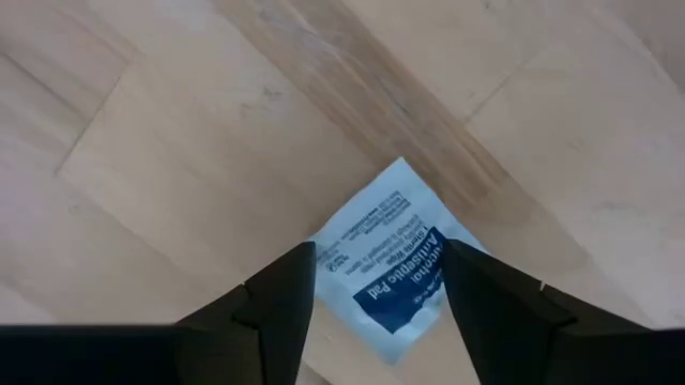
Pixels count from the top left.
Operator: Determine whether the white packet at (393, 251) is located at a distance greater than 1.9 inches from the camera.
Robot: yes
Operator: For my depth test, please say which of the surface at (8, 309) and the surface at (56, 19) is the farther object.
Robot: I think the surface at (8, 309).
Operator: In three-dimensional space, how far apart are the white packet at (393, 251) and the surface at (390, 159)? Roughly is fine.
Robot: Looks like 1 inch.
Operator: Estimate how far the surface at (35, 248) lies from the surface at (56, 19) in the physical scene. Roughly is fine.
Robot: They're about 3 inches apart.
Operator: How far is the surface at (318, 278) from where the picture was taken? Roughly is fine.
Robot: Roughly 4 inches.
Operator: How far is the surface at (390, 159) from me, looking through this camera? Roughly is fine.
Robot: About 4 inches.
